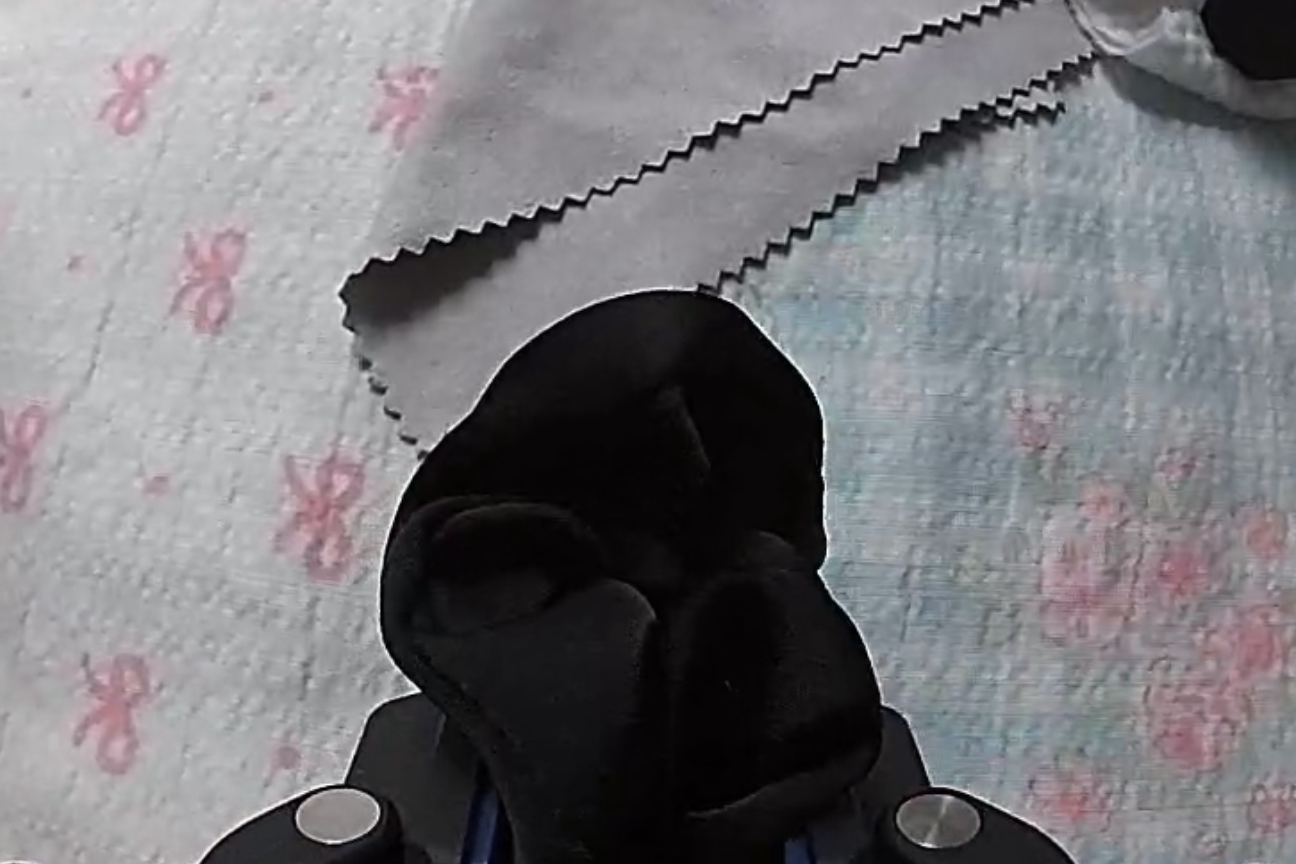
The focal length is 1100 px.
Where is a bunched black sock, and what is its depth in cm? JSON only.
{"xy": [641, 600], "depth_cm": 8.9}
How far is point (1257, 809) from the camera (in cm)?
10.9
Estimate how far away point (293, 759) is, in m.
0.115
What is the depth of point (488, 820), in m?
0.084
